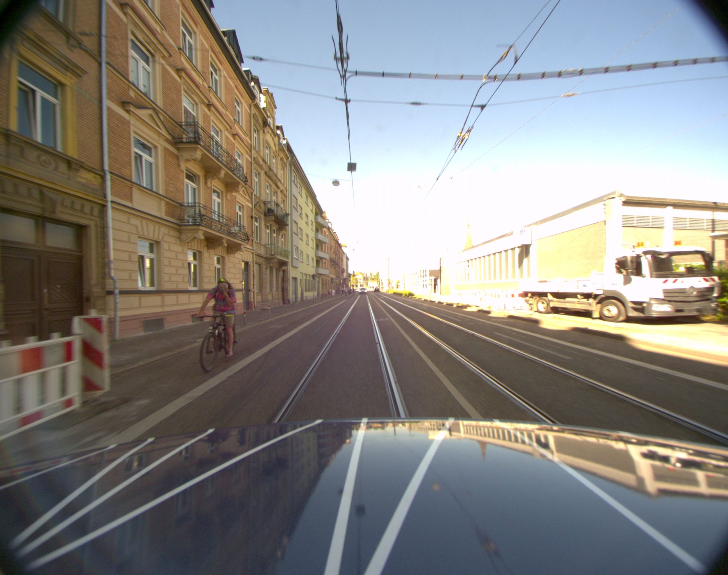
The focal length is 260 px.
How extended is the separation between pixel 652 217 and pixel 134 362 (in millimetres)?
21802

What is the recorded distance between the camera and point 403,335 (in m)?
8.69

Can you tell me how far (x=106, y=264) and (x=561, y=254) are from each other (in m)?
21.6

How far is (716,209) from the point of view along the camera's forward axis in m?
13.5

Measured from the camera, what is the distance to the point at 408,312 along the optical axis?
16.7m

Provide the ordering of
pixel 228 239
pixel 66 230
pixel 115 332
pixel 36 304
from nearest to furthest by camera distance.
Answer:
pixel 36 304
pixel 66 230
pixel 115 332
pixel 228 239

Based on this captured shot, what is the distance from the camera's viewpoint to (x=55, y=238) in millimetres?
7329

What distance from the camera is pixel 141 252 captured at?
959cm

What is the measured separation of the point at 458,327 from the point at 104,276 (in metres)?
11.9

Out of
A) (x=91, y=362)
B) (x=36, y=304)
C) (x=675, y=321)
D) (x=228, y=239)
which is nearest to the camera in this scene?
(x=91, y=362)

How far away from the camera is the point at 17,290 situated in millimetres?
5895

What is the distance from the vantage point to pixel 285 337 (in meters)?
9.00

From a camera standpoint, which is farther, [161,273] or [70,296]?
[161,273]

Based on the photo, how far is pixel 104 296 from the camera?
298 inches

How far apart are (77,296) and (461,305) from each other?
20944mm

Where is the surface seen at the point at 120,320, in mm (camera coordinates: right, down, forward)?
(-7770, 945, 8095)

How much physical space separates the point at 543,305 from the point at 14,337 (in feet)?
59.8

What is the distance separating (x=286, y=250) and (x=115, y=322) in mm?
18171

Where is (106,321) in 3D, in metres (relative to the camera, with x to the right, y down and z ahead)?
(-7.76, 0.92, 7.66)

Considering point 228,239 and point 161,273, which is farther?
point 228,239

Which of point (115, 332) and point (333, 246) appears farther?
point (333, 246)

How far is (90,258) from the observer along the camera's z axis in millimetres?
7244

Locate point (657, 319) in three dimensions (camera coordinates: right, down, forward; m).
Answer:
(9.16, 0.92, 8.00)
